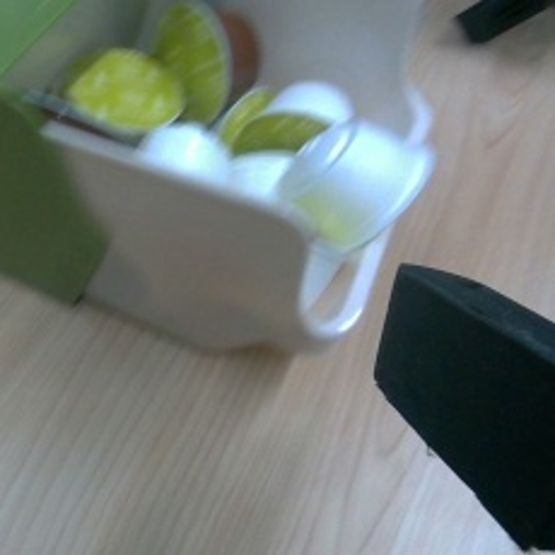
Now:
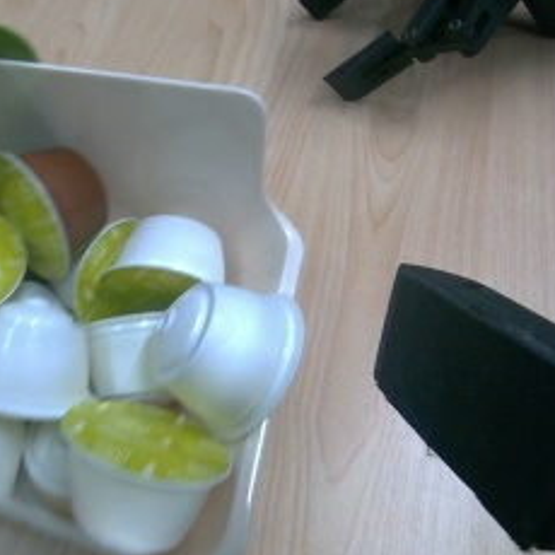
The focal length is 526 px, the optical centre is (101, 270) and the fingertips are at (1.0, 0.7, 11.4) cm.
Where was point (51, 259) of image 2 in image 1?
[206, 102]
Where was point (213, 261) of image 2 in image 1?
[348, 117]
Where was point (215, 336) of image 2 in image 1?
[350, 158]
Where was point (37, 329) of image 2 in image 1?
[194, 144]
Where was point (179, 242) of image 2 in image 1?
[320, 100]
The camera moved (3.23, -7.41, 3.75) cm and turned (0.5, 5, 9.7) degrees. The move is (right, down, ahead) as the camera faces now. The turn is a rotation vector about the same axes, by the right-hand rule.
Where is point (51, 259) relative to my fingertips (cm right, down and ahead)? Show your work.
Same point in image 1: (206, 102)
Lens distortion: small
Corrected for the turn = (206, 102) rotated by (-0.5, -5, -9.7) degrees = (130, 98)
Disparity in y = 98 - 259 = -161 px
Pixels from centre = 98 - 270 = -172 px
Depth = (focal length × move down - pixels from centre × move ahead) / disparity = (526 × (-7.41) - (-172) × 3.75) / (-161) = (-3897.66 - (-645)) / (-161) = -3252.66 / (-161) = 20.2 cm
Right of the camera = (x - centre x) × depth / focal length = (51 - 101) × 20.2 / 526 = -1.9 cm
Down from the camera = (y - centre y) × depth / focal length = (259 - 270) × 20.2 / 526 = -0.4 cm
Offset = (right, down, depth) - fingertips = (-1.9, -0.4, 20.2) - (1.0, 0.7, 11.4) = (-2.9, -1.1, 8.8) cm
Between the fingers? no
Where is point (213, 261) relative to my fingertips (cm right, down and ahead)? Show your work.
Same point in image 1: (348, 117)
Lens distortion: small
Corrected for the turn = (348, 117) rotated by (-0.5, -5, -9.7) degrees = (266, 93)
Disparity in y = 93 - 261 = -168 px
Pixels from centre = 93 - 270 = -177 px
Depth = (focal length × move down - pixels from centre × move ahead) / disparity = (526 × (-7.41) - (-177) × 3.75) / (-168) = (-3897.66 - (-663.75)) / (-168) = -3233.91 / (-168) = 19.2 cm
Right of the camera = (x - centre x) × depth / focal length = (213 - 101) × 19.2 / 526 = 4.1 cm
Down from the camera = (y - centre y) × depth / focal length = (261 - 270) × 19.2 / 526 = -0.3 cm
Offset = (right, down, depth) - fingertips = (4.1, -0.3, 19.2) - (1.0, 0.7, 11.4) = (3.1, -1.0, 7.8) cm
Between the fingers? no
